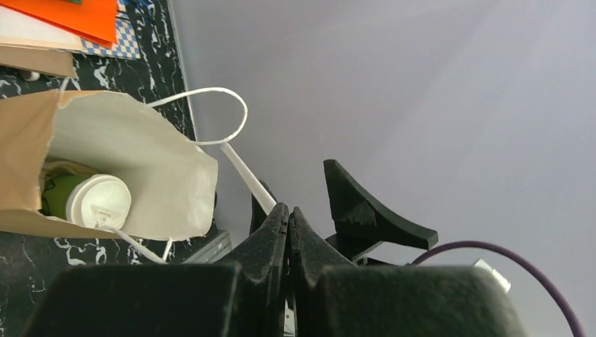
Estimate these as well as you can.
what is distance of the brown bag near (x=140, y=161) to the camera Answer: 454 millimeters
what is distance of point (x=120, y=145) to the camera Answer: 409 millimeters
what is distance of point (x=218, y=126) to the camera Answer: 843 millimeters
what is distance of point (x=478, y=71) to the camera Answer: 597 millimeters
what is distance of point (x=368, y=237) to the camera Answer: 288 millimeters
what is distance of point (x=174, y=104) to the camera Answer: 753 millimeters
